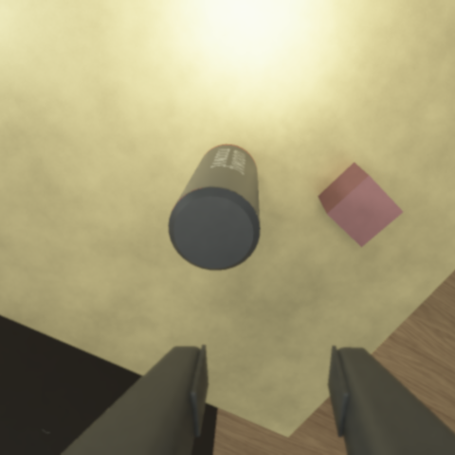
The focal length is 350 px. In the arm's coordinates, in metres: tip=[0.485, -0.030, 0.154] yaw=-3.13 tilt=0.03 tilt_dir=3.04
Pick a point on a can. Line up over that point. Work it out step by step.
Can: pixel (218, 210)
Where the gripper would land: (256, 151)
Error right in the image ≈ -0.022 m
Error up in the image ≈ -0.006 m
Image right, in the arm's axes = (cos(yaw), sin(yaw)) = (cos(-3.13), sin(-3.13)) = (-1.000, -0.012)
Image up, in the arm's axes = (-sin(yaw), cos(yaw)) = (0.012, -1.000)
Move = error right × image right + error up × image up = -0.022 × (-1.000, -0.012) + (-0.006) × (0.012, -1.000) = (0.022, 0.006) m
New position = tip + move = (0.485, -0.030) + (0.022, 0.006) = (0.507, -0.024) m
Distance to move = √(0.022² + 0.006²) = 0.023 m
Already lined up (within 0.02 m)? 0.023 ≥ 0.02, so no
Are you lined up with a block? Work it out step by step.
Block: pixel (358, 205)
Where the gripper would land: (256, 151)
Error right in the image ≈ 0.084 m
Error up in the image ≈ -0.035 m
Image right, in the arm's axes = (cos(yaw), sin(yaw)) = (cos(-3.13), sin(-3.13)) = (-1.000, -0.012)
Image up, in the arm's axes = (-sin(yaw), cos(yaw)) = (0.012, -1.000)
Move = error right × image right + error up × image up = 0.084 × (-1.000, -0.012) + (-0.035) × (0.012, -1.000) = (-0.084, 0.034) m
New position = tip + move = (0.485, -0.030) + (-0.084, 0.034) = (0.401, 0.004) m
Distance to move = √((-0.084)² + 0.034²) = 0.091 m
Lined up (within 0.02 m)? 0.091 ≥ 0.02, so no
